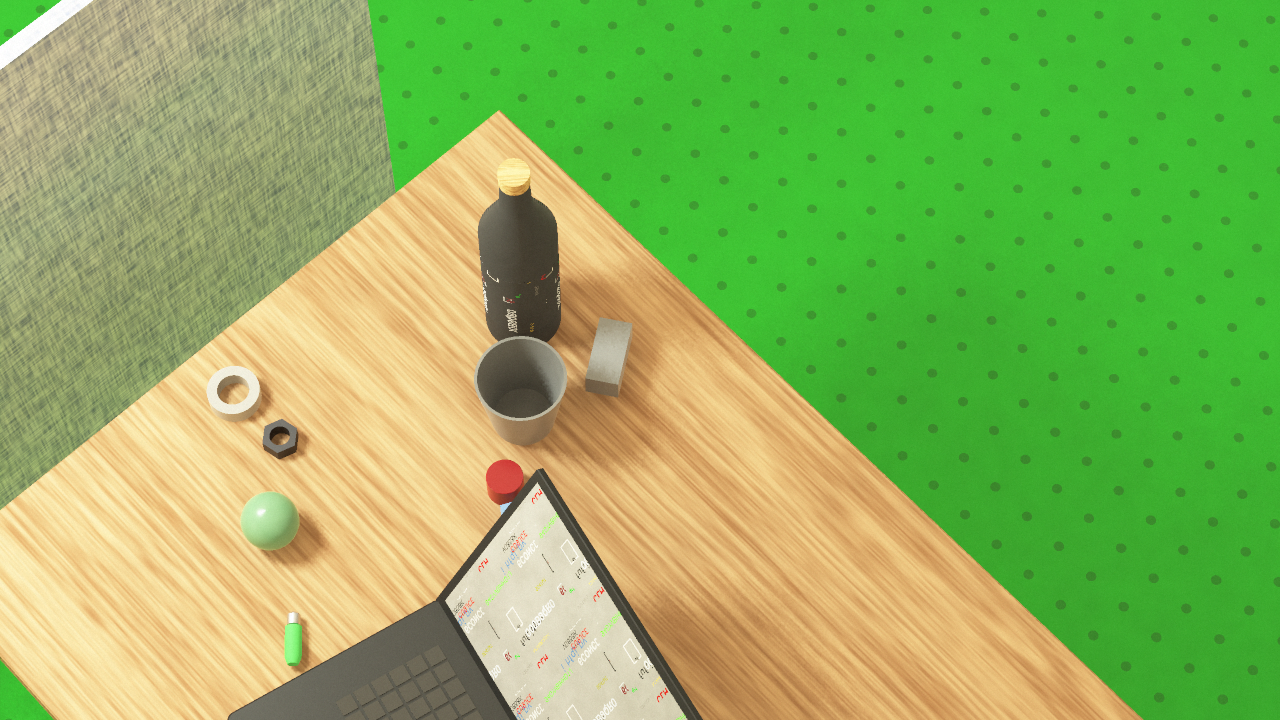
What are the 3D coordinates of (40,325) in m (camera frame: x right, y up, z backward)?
(-0.647, 0.037, -3.192)

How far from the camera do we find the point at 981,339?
3731mm

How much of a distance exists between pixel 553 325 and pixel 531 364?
2.49 inches

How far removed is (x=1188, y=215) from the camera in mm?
3807

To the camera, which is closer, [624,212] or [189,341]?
[189,341]

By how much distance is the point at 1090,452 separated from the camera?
12.027 ft

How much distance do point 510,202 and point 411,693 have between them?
0.476 m

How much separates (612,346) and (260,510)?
1.262 feet

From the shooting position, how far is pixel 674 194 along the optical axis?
150.21 inches

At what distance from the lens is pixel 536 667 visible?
2.749 metres

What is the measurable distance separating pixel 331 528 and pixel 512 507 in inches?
9.23

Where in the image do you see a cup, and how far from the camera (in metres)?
(521, 388), 2.943 metres

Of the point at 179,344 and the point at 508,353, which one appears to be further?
the point at 179,344

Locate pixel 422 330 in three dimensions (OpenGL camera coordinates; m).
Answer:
(-0.219, 0.030, -2.974)

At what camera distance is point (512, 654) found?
9.091 ft

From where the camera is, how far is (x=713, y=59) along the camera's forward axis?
3.901 m

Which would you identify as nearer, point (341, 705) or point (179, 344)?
point (341, 705)

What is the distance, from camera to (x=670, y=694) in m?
2.623
